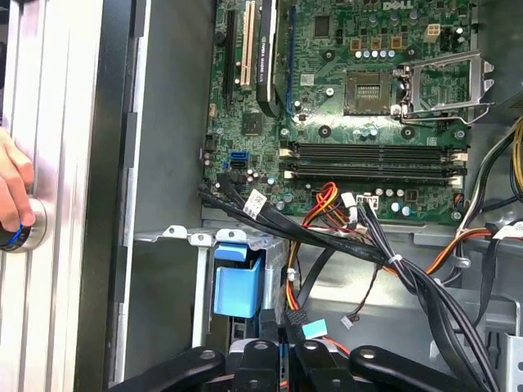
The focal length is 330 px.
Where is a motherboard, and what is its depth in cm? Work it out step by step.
Pixel: (360, 105)
Opposite edges: (210, 95), (471, 114)
Span in pixels = sqrt((471 - 210)^2 + (114 - 95)^2) = 262 px
True span ≈ 24.2 cm
Distance = focal length * true span / span in pixels = 330 * 24.2 / 262 = 30.5 cm
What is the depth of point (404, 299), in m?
0.305
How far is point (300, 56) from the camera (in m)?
0.320
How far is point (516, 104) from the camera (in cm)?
24.3
